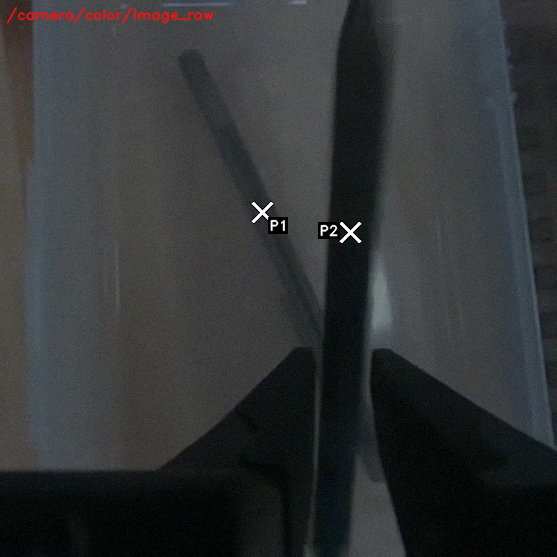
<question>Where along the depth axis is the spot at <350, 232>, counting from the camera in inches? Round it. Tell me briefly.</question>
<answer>Depth: 4 inches.</answer>
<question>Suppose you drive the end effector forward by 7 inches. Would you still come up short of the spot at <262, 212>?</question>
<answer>no</answer>
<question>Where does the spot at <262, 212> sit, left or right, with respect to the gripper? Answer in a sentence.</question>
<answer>That's left.</answer>
